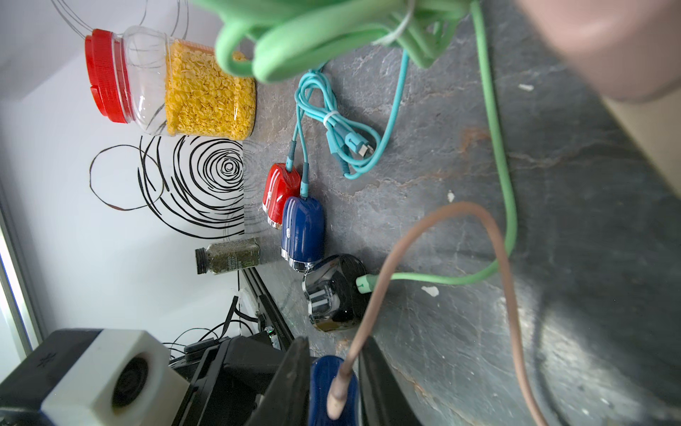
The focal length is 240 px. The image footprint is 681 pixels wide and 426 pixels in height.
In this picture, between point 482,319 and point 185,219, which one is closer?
point 482,319

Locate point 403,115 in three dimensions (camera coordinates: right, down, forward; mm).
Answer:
(45, -57, 150)

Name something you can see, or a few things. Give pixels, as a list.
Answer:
- pink adapter (608, 43)

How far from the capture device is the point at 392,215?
16.5 cm

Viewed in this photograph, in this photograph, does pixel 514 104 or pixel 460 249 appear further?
pixel 460 249

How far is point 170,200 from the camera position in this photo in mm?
526

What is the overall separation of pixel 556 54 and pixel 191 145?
585 millimetres

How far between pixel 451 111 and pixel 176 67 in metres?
0.377

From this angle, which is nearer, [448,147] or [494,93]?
[494,93]

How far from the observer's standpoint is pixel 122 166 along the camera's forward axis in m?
0.468

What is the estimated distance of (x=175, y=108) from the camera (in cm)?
34.4

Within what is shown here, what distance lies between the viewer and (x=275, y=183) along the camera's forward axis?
0.880ft

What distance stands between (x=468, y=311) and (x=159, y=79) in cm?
44.2

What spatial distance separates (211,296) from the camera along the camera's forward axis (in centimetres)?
63.1

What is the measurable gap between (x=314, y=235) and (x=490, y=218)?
6.02 inches

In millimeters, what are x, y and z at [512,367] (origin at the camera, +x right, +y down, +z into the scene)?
(84, 68, 111)

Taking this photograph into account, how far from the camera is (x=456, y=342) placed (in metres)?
0.133

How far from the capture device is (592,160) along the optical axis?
84 mm
